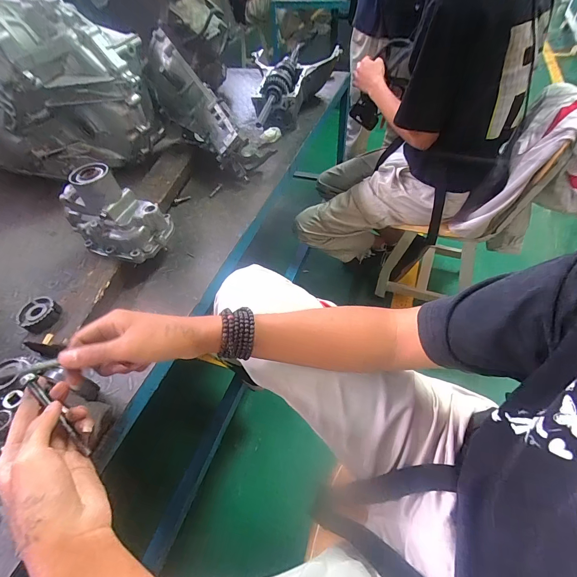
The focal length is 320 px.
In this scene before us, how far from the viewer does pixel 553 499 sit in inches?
10.37

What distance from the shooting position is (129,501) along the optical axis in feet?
2.697

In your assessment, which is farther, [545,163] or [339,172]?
[339,172]

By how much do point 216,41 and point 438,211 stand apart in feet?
2.775

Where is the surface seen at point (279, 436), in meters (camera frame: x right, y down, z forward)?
(-0.031, 0.511, 1.096)

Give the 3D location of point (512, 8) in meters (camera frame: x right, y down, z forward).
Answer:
(0.521, -0.650, 0.738)

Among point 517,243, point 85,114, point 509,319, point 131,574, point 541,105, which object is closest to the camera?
point 131,574

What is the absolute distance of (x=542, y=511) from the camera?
27.3 centimetres

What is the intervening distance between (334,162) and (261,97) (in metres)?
0.757

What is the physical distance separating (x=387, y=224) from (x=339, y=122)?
51.1cm

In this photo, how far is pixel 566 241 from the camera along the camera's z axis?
1.331 metres

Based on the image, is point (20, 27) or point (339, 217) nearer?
point (20, 27)

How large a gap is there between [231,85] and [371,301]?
1071 mm

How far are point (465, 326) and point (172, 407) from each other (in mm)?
938

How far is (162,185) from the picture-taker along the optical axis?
0.736 m

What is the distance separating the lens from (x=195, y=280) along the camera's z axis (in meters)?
0.609

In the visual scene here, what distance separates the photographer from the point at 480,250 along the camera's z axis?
4.289 ft

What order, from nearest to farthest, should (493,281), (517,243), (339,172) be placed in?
(493,281), (517,243), (339,172)

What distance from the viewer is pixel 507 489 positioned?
1.062 ft

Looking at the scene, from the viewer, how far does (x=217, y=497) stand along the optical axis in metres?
0.937

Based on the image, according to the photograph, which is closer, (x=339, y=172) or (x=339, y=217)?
(x=339, y=217)

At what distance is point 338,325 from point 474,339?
0.487 ft

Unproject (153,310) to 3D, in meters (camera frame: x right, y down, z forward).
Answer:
(-0.242, 0.039, 0.570)
